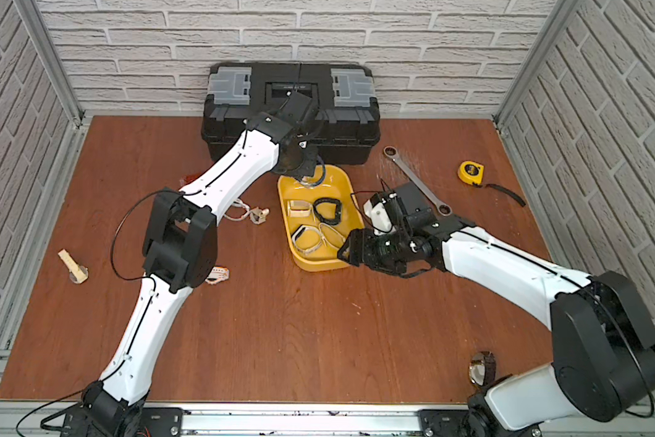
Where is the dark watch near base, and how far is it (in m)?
(482, 368), 0.777 m
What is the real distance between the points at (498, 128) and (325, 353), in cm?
81.6
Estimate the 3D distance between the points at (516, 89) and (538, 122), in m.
0.106
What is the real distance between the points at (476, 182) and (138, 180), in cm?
82.2
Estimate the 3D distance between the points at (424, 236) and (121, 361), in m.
0.477
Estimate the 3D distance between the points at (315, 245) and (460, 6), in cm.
63.7
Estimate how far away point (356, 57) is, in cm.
113.5
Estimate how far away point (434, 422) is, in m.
0.764
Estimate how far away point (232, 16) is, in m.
1.044
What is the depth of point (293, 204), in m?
1.029
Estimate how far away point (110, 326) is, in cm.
87.2
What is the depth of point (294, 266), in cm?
94.7
